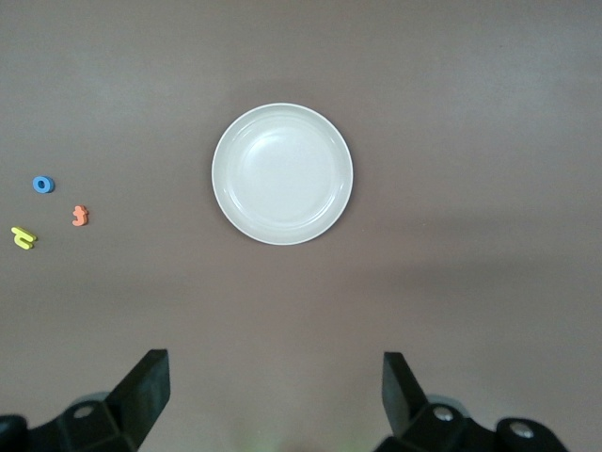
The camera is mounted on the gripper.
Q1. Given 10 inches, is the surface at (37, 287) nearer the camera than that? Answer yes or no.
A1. no

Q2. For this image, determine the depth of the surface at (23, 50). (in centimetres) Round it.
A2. ~50 centimetres

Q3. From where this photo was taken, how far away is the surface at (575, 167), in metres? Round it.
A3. ~0.53 metres

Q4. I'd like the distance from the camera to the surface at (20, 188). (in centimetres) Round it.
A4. ~54 centimetres

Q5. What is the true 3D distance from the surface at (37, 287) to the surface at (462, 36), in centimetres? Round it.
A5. ~74 centimetres

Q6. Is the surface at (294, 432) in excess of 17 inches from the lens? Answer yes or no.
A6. yes

